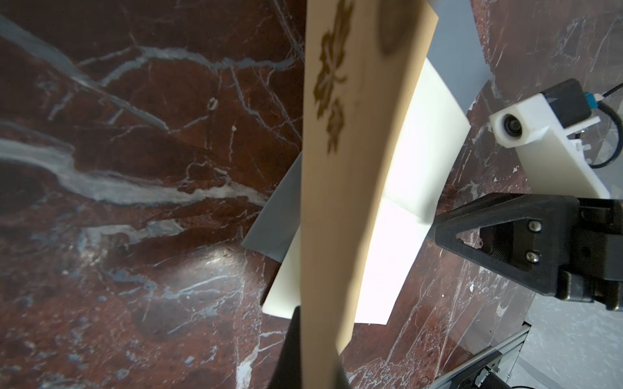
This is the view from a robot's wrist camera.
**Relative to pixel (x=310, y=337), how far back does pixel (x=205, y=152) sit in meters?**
My estimate is 0.026 m.

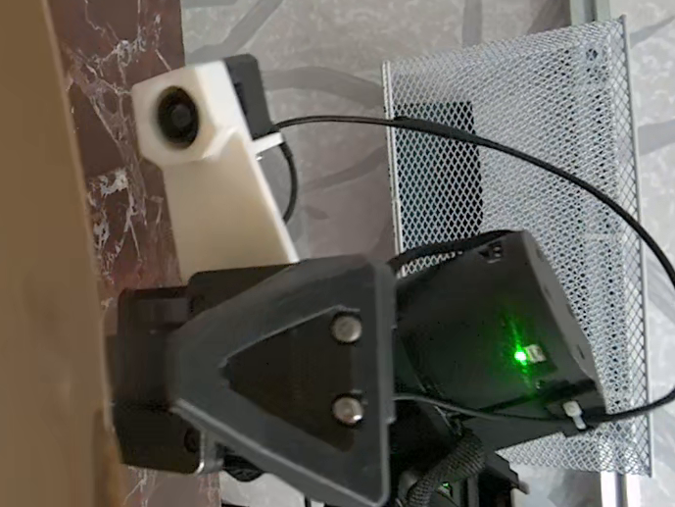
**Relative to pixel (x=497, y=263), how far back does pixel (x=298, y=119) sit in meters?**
My estimate is 0.462 m.

